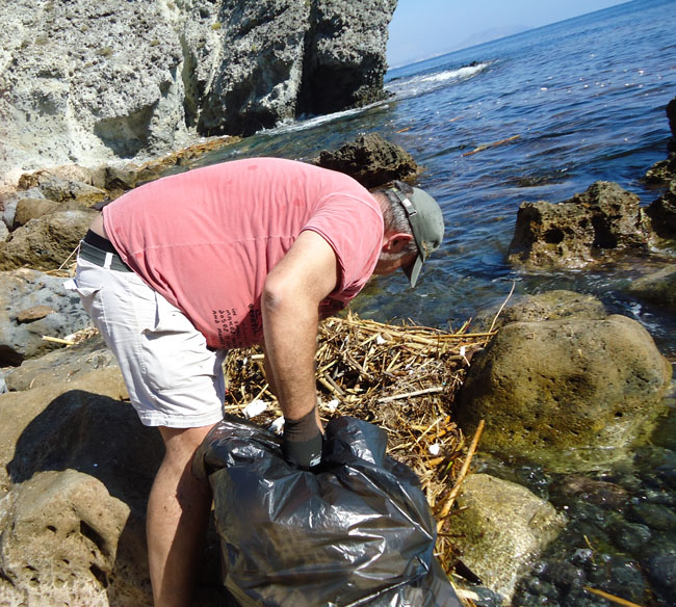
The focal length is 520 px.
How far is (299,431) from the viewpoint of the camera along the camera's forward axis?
1987 millimetres

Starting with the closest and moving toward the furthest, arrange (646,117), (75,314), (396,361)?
(396,361), (75,314), (646,117)

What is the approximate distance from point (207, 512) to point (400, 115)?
79.3ft

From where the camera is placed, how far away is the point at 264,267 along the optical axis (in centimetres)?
213

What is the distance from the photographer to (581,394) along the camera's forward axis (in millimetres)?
3219

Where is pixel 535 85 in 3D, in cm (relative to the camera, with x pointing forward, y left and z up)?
(2272, -861, 952)

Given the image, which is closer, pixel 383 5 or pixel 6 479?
pixel 6 479

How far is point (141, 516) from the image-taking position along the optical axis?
7.83 ft

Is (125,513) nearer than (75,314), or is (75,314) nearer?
(125,513)

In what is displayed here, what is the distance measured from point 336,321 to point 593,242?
410 cm

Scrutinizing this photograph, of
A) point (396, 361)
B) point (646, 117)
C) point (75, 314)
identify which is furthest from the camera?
point (646, 117)

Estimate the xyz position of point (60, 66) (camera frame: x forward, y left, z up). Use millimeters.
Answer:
(22672, 12088, 10364)

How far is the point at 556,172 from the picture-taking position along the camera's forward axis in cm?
1024

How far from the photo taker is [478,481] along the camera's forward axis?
281 cm

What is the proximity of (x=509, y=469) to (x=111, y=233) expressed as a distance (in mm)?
2502

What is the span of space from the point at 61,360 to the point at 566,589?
4.07 metres

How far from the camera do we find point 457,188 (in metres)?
10.8

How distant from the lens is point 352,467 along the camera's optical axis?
1.92m

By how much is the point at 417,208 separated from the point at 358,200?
0.38 meters

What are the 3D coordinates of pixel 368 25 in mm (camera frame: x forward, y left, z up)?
(31125, -1837, 16657)

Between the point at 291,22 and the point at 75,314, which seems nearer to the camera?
the point at 75,314

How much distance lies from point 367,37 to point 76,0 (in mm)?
15698

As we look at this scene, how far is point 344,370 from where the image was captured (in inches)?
157
